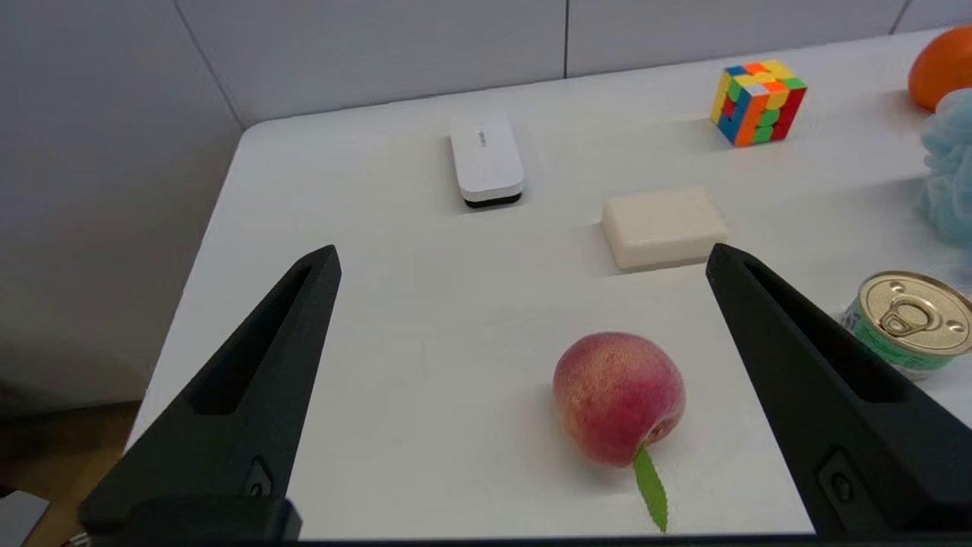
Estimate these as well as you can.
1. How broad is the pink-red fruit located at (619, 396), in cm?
I'd estimate 7.2 centimeters.
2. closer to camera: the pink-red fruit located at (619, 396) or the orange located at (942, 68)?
The pink-red fruit, by the look of it.
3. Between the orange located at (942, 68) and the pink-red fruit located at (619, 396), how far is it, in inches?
approx 19.1 inches
